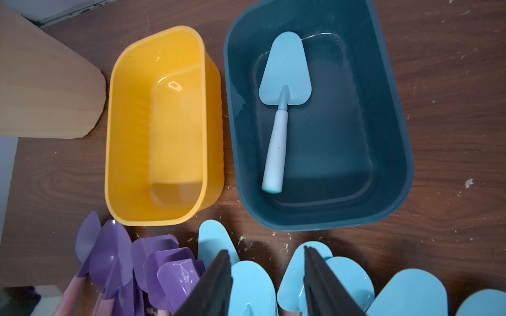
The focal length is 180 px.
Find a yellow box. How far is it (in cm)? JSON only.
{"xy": [164, 154], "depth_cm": 32.1}
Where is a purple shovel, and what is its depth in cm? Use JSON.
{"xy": [88, 233], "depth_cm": 33.1}
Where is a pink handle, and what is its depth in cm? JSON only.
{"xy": [72, 291], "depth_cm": 31.3}
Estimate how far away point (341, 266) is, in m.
0.204
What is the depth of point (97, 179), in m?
0.361
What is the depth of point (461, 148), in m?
0.203
